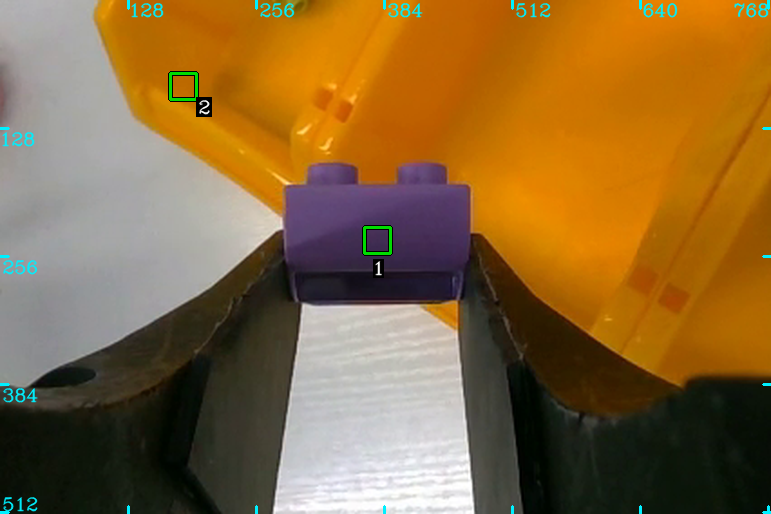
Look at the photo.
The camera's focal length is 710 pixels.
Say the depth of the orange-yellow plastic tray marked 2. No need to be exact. 34 centimeters.
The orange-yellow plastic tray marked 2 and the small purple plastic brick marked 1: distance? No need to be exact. 24 centimeters.
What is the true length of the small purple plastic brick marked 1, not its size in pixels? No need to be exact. 3 centimeters.
